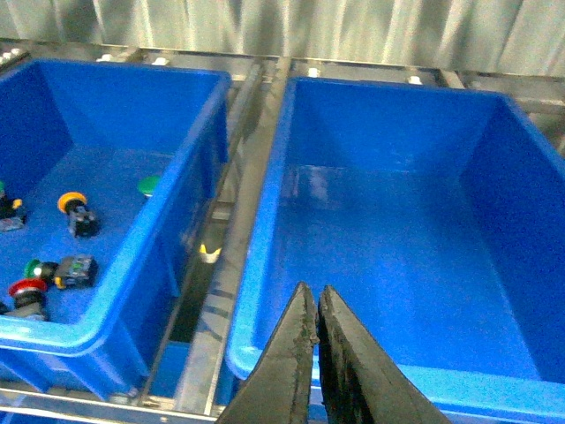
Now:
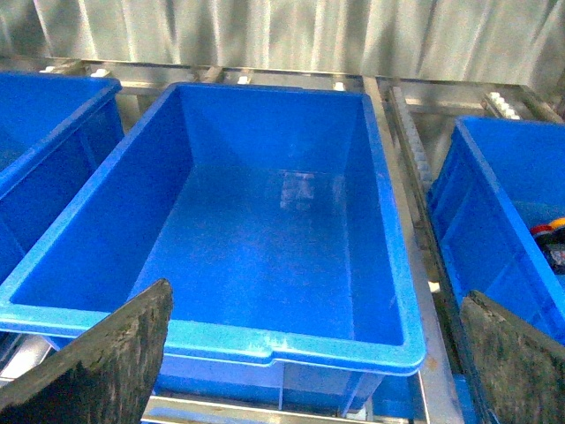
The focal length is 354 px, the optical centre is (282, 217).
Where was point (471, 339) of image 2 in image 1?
on the gripper
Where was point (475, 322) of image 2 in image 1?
on the gripper
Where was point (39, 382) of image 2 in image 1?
on the gripper
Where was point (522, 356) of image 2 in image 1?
on the gripper
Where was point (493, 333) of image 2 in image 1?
on the gripper
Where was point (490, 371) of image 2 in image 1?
on the gripper
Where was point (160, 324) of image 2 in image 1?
on the gripper
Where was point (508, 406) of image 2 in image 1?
on the gripper
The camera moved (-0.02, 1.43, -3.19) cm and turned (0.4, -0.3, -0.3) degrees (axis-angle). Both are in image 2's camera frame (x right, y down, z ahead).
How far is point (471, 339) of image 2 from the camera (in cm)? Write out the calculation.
Match in image 1: it moves with the camera, so can't triangulate
Depth by eye ≈ 9.4 cm
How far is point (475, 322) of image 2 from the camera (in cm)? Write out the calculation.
Match in image 1: it moves with the camera, so can't triangulate
Depth by eye ≈ 9.3 cm
